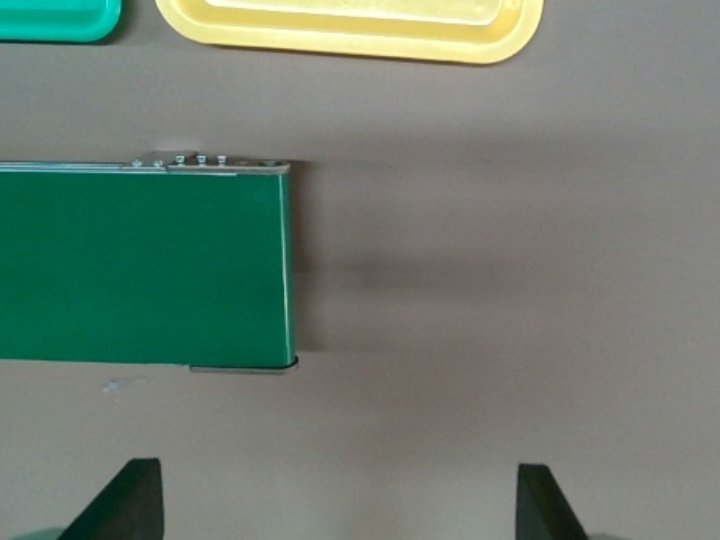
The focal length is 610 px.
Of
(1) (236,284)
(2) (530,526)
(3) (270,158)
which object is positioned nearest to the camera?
(2) (530,526)

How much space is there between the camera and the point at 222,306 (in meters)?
0.452

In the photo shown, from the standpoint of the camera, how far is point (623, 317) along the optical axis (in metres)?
0.502

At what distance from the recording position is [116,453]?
1.958 ft

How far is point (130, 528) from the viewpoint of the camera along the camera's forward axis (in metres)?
0.134

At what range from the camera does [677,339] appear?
1.660 feet

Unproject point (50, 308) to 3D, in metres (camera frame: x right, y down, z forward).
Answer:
(-0.231, 0.028, 0.461)

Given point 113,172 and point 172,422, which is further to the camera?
point 172,422

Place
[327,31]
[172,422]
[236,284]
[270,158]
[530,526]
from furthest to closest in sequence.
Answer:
1. [172,422]
2. [270,158]
3. [236,284]
4. [327,31]
5. [530,526]

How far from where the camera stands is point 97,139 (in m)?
0.482

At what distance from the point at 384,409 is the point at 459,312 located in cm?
11.8

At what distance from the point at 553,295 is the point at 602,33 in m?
0.207

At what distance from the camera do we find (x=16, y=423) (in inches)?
23.33

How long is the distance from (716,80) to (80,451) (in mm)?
643

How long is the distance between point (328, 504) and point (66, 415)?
0.265 m

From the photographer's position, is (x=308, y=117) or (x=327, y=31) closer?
(x=327, y=31)

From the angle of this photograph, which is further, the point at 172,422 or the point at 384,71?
the point at 172,422

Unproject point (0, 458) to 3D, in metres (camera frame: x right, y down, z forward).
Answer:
(-0.354, 0.185, 0.609)

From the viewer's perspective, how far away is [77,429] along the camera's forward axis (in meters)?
0.590

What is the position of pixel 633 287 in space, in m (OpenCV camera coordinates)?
(0.227, 0.015, 0.492)

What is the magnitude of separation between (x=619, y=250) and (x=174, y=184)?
346 mm

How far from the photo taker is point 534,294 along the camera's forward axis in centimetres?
50.1

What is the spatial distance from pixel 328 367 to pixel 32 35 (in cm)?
34.5
